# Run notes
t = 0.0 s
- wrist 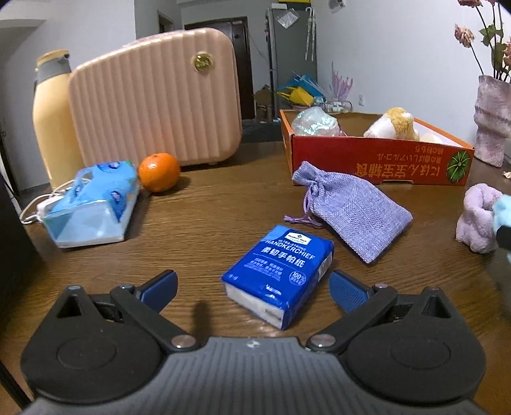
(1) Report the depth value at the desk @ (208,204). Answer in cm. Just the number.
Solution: 29.7
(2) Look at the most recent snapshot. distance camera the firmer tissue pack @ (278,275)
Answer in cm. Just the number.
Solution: 15.6
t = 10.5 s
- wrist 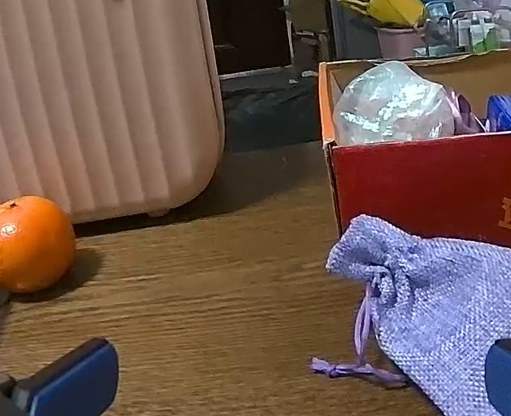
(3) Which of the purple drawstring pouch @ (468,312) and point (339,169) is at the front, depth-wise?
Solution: purple drawstring pouch @ (468,312)
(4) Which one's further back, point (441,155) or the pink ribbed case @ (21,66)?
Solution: pink ribbed case @ (21,66)
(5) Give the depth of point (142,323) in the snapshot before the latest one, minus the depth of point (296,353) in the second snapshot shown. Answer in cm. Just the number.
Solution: -18.8
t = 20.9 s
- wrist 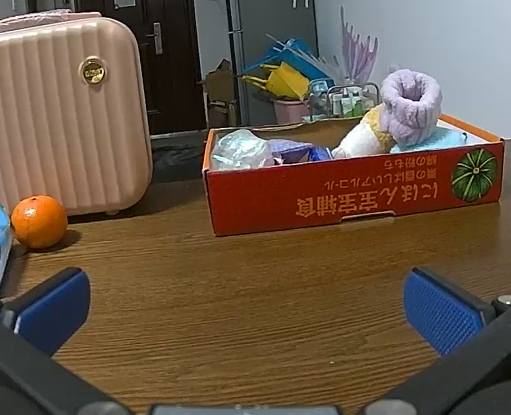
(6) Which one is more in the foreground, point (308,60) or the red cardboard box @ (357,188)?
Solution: red cardboard box @ (357,188)
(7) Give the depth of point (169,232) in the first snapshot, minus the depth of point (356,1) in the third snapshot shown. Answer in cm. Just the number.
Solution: -202.3
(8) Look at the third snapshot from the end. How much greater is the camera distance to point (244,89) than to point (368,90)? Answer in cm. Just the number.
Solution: 275.7
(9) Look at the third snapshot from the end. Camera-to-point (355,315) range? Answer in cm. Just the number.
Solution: 7.3
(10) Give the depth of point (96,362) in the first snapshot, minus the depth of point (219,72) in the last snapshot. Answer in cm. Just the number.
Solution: -447.3
